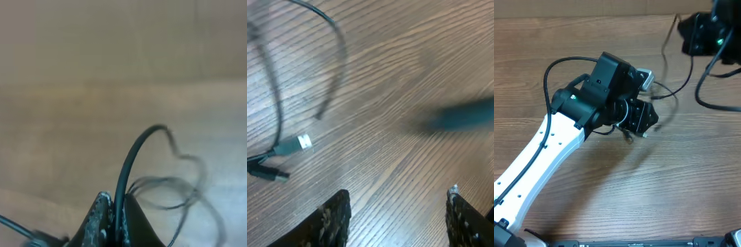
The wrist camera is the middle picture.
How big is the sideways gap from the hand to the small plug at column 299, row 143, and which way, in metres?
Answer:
0.125 m left
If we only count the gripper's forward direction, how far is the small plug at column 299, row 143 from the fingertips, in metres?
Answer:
approximately 0.164 m
